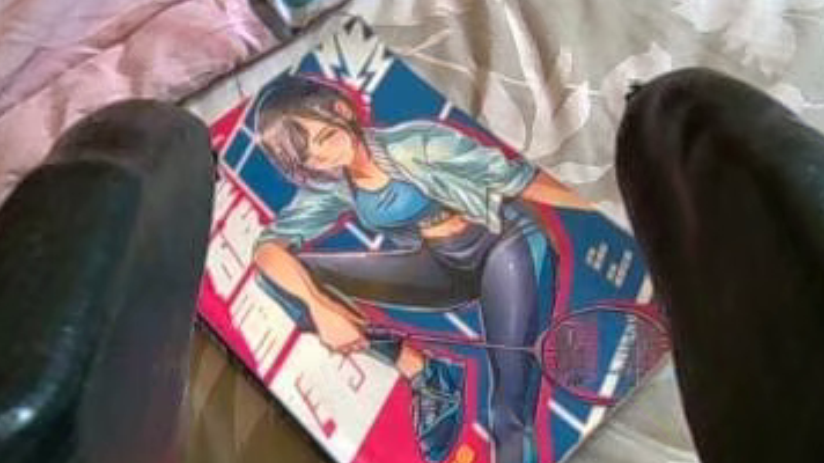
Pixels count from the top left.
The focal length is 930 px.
is the comic book near (424, 313) thinner than 12 in across
(yes/no)
yes
camera to the comic book near (424, 313) distance pls
(in inches) Number only.
14.6
